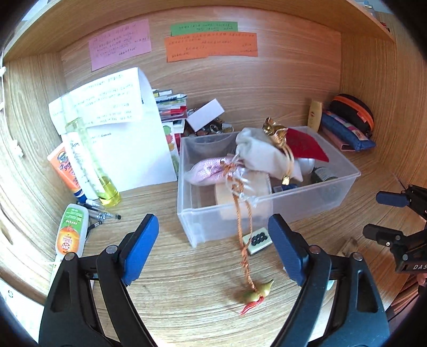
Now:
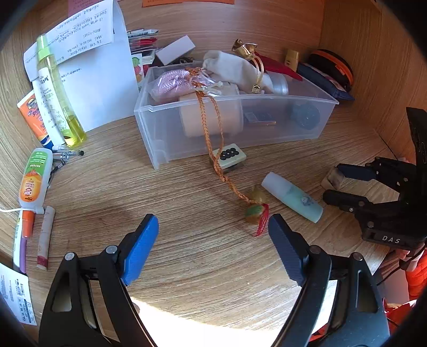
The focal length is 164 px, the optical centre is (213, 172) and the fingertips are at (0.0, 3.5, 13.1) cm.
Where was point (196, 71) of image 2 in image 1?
[230, 165]
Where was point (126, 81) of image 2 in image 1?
[159, 152]
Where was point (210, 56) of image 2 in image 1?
[243, 141]
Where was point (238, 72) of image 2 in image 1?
[270, 163]
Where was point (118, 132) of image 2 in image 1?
[154, 200]
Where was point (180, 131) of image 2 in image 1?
[215, 215]
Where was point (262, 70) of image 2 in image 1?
[292, 160]
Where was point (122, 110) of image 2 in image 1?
[156, 177]
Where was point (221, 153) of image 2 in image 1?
[252, 238]
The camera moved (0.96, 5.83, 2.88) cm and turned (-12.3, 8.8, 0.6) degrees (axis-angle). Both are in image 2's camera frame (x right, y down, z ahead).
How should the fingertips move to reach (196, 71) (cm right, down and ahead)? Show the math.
Match in image 1: (230, 165)
Lens distortion: too large to triangulate
Depth by eye ≈ 14.8 cm
Right of the camera ≈ -1.8 cm
Down from the camera ≈ -10.7 cm
Offset = (right, down, depth) - fingertips = (-1.8, -10.7, 14.8) - (0.0, 3.5, 13.1) = (-1.8, -14.2, 1.7) cm
Is that point where the fingertips would close? no
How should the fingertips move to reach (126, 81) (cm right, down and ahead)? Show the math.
Match in image 1: (159, 152)
Lens distortion: too large to triangulate
Depth by eye ≈ 20.8 cm
Right of the camera ≈ -14.0 cm
Down from the camera ≈ -14.7 cm
Offset = (right, down, depth) - fingertips = (-14.0, -14.7, 20.8) - (0.0, 3.5, 13.1) = (-14.0, -18.2, 7.7) cm
Is that point where the fingertips would close? no
